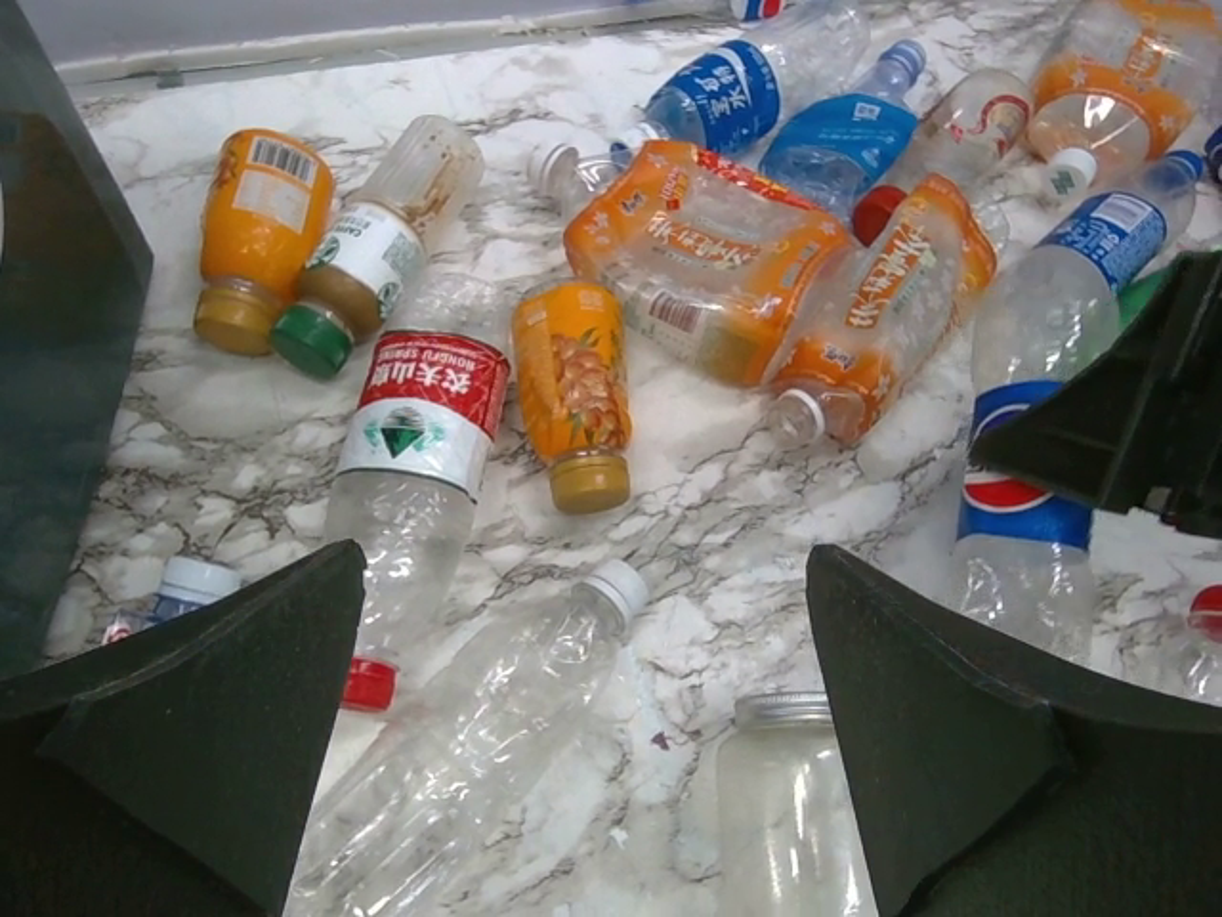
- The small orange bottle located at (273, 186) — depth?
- The camera is 40.3 centimetres from the small orange bottle located at (273, 186).
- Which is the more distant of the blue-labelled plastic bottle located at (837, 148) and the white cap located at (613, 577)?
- The blue-labelled plastic bottle is the more distant one.
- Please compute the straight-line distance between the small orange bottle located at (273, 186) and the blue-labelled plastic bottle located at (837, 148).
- approx 34.2 centimetres
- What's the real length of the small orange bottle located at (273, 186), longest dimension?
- Roughly 12.4 centimetres at its longest.
